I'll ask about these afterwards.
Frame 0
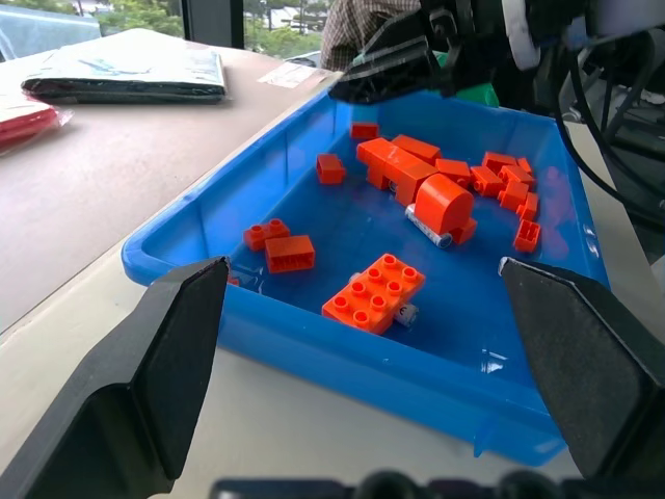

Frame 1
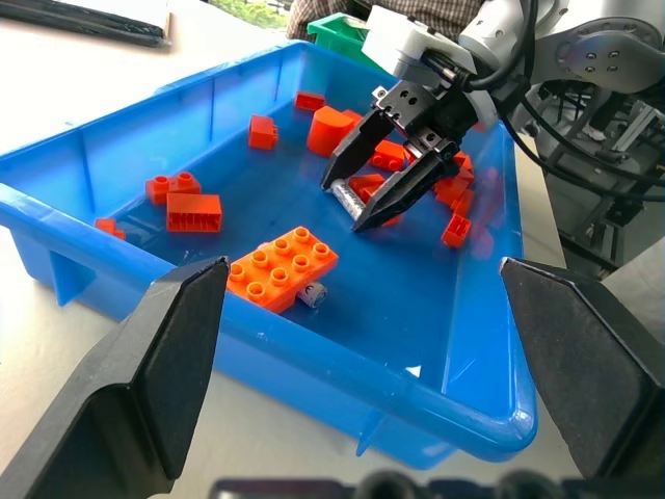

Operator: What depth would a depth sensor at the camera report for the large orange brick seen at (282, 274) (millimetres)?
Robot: 203
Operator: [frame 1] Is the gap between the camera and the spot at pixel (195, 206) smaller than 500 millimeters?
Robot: yes
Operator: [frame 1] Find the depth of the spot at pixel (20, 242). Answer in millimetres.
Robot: 169
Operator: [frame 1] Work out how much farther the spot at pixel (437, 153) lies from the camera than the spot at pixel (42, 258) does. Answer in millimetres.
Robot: 95
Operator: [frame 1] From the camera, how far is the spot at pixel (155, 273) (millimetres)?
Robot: 138
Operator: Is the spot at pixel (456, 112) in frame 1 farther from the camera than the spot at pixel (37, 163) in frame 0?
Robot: no
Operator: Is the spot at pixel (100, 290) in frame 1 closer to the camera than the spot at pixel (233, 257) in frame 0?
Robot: yes
